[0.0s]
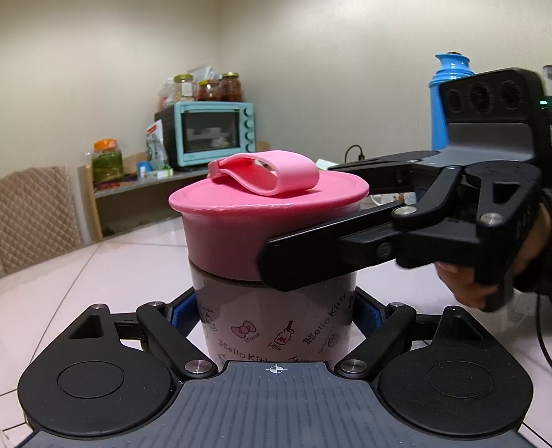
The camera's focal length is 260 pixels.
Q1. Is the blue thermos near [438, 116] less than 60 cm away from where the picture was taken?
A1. yes

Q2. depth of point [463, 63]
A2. 33.7 cm

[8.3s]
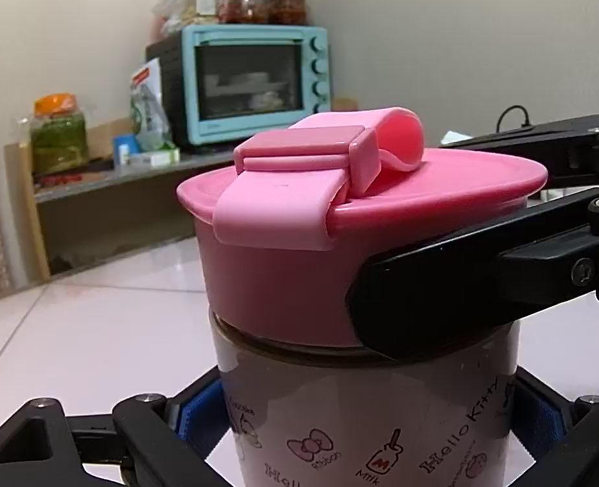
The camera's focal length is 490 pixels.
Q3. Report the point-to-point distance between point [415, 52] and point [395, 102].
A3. 14.4 cm

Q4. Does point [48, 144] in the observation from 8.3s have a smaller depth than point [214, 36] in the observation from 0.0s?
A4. yes

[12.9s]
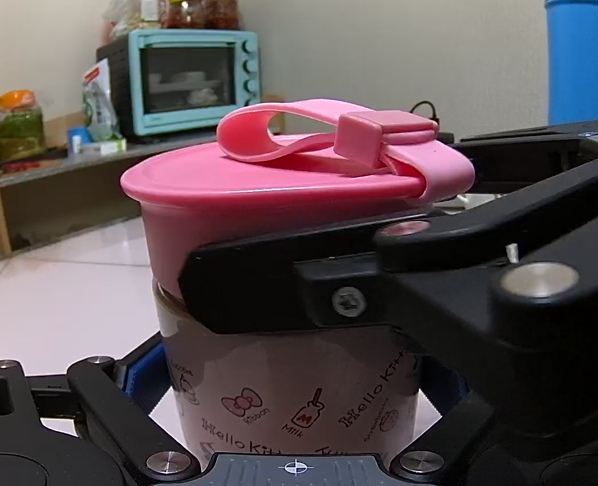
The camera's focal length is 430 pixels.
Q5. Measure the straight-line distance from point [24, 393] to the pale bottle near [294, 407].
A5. 6.1 cm

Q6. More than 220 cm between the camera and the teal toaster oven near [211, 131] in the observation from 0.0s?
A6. no

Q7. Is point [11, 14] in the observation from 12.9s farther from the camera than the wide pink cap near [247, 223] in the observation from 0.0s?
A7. yes

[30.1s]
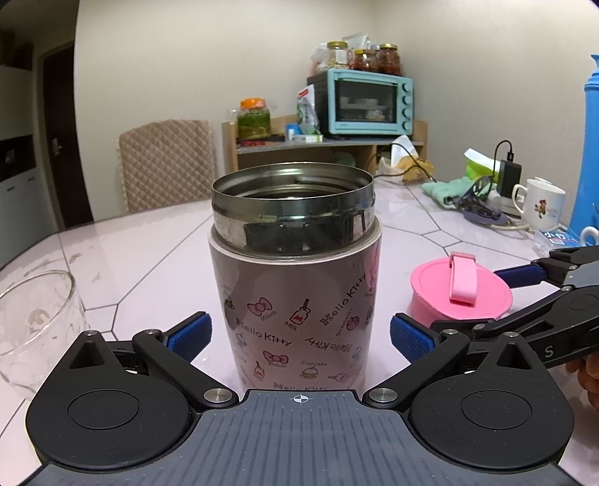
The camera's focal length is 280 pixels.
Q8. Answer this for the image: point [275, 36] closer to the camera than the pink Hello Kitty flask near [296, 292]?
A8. no

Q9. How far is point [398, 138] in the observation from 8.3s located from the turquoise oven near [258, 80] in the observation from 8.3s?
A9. 118.0 cm

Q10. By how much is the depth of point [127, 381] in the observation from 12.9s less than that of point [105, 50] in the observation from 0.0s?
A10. 76.7 cm

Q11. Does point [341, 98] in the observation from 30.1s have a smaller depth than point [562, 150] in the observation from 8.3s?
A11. no

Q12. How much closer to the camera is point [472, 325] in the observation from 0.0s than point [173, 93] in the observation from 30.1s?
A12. 96.1 cm

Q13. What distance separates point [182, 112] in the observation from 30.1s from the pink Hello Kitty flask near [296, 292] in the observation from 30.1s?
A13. 127.1 cm

